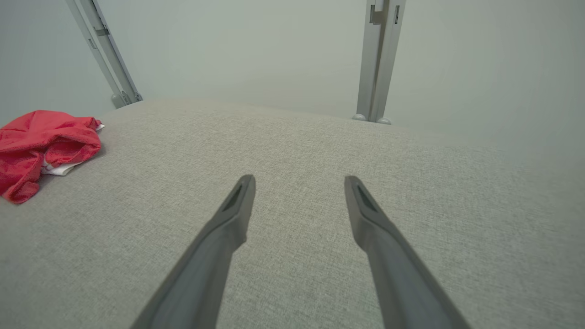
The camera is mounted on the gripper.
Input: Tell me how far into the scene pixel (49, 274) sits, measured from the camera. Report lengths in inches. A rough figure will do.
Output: 7 in
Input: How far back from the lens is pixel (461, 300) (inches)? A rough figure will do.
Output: 6 in
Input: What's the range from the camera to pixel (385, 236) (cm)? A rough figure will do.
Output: 7 cm
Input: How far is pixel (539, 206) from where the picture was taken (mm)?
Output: 195 mm
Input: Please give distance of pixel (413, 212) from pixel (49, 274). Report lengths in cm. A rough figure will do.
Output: 32 cm
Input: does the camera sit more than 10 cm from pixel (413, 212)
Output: Yes
